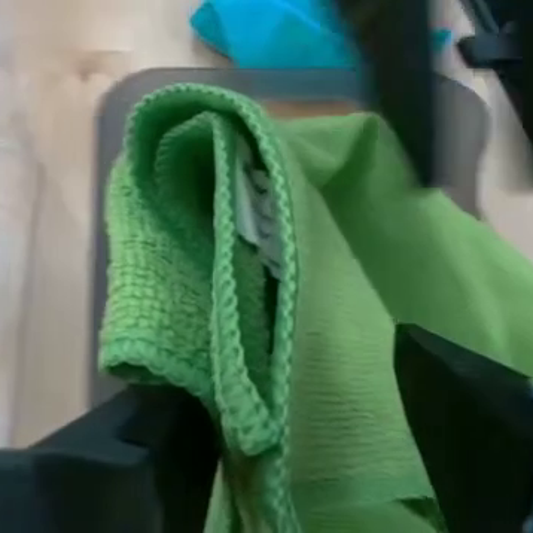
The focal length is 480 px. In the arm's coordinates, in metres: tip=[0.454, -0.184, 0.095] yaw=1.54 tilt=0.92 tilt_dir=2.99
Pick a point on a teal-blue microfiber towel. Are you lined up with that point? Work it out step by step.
Teal-blue microfiber towel: pixel (271, 32)
Where the gripper would land if it went straight down: (254, 445)
Offset right in the picture ≈ -0.001 m
Offset up in the picture ≈ 0.196 m
Picture right, in the arm's axes = (cos(yaw), sin(yaw)) = (cos(1.54), sin(1.54)) = (0.031, 1.000)
Picture up, in the arm's axes = (-sin(yaw), cos(yaw)) = (-1.000, 0.031)
Move = offset right × picture right + offset up × picture up = -0.001 × (0.031, 1.000) + 0.196 × (-1.000, 0.031) = (-0.196, 0.005) m
Target = tip + move = (0.454, -0.184) + (-0.196, 0.005) = (0.258, -0.179) m
Length of the move = √((-0.196)² + 0.005²) = 0.196 m
Lined up (within 0.02 m)? 0.196 ≥ 0.02, so no
